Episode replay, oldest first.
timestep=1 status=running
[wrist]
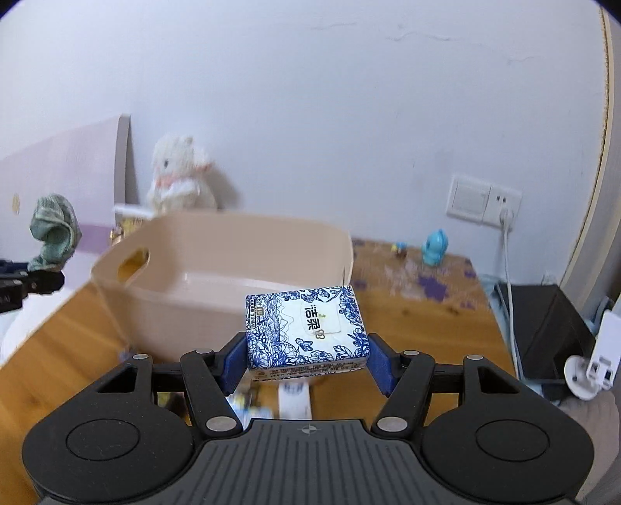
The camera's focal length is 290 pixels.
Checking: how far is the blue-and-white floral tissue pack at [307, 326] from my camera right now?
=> About 13.6 cm
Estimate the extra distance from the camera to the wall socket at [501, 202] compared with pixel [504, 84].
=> About 12.7 cm
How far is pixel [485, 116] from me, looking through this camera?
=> About 44.3 cm
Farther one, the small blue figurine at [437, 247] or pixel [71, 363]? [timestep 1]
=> The small blue figurine at [437, 247]
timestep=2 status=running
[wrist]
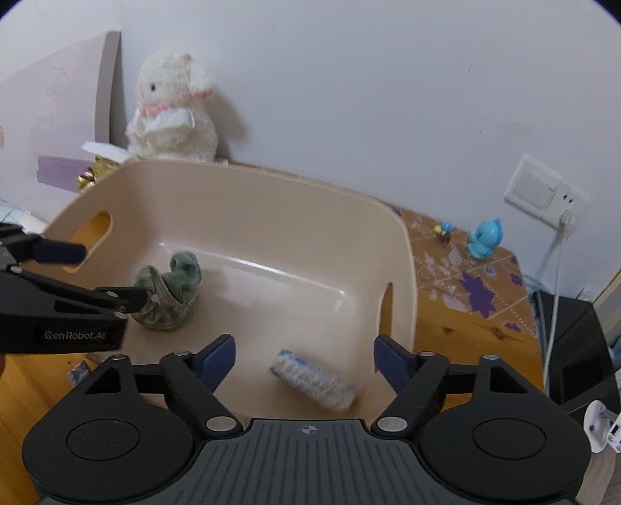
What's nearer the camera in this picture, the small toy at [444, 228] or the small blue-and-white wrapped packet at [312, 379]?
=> The small blue-and-white wrapped packet
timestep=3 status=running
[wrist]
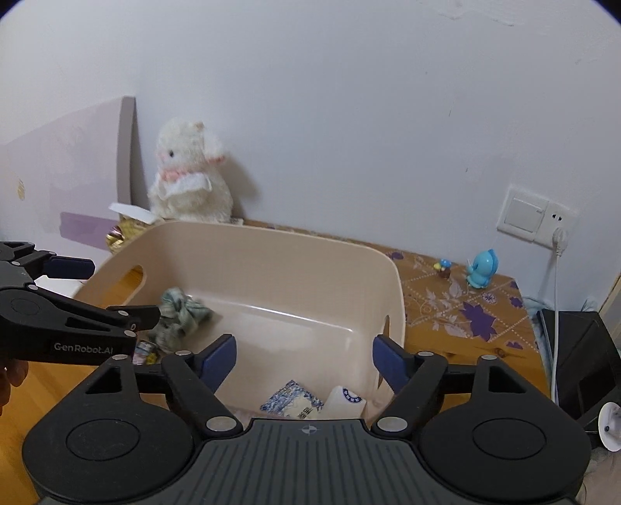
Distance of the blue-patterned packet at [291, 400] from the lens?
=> About 25.7 cm
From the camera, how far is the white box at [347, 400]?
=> About 24.9 cm
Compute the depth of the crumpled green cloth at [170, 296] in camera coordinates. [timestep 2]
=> About 24.2 cm
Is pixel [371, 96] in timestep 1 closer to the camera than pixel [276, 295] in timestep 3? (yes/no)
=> No
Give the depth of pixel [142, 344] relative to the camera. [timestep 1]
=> About 30.1 cm
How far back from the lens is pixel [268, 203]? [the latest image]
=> About 57.3 cm
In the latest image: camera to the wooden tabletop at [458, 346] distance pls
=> About 35.1 cm
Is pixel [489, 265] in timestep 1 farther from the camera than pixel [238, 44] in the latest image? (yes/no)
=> Yes
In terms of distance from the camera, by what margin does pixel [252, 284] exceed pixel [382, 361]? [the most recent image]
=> About 25.0 cm
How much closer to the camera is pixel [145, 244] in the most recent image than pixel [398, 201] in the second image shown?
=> 16.7 cm
